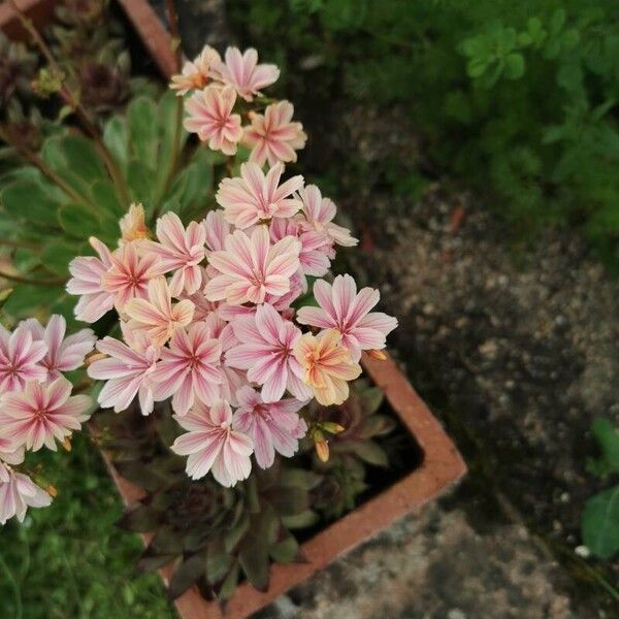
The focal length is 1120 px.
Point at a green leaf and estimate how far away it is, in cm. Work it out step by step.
Pixel: (143, 131)
Edges: (140, 97), (149, 167)
Size in the image = √((149 − 140)² + (167 − 97)²) = 71 px
True size ≈ 3.5 cm
Depth = focal length × true size ÷ size in the image = 1120 × 3.5 ÷ 71 = 55.2 cm
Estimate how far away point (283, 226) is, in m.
0.415
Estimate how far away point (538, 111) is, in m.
0.604
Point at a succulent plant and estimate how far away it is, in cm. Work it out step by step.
Pixel: (205, 510)
Edges: (98, 440), (302, 559)
Size in the image = √((302 − 98)² + (559 − 440)²) = 236 px
True size ≈ 10.8 cm
Depth = focal length × true size ÷ size in the image = 1120 × 10.8 ÷ 236 = 51.3 cm
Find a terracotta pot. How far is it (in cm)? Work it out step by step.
Pixel: (352, 523)
Edges: (182, 616), (445, 433)
Size in the image = √((445 − 182)² + (616 − 433)²) = 320 px
True size ≈ 15.5 cm
Depth = focal length × true size ÷ size in the image = 1120 × 15.5 ÷ 320 = 54.2 cm
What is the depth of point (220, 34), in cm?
65.8
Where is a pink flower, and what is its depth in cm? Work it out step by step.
Pixel: (349, 315)
Edges: (314, 293), (385, 337)
Size in the image = √((385 − 314)² + (337 − 293)²) = 84 px
True size ≈ 3.0 cm
Depth = focal length × true size ÷ size in the image = 1120 × 3.0 ÷ 84 = 40.0 cm
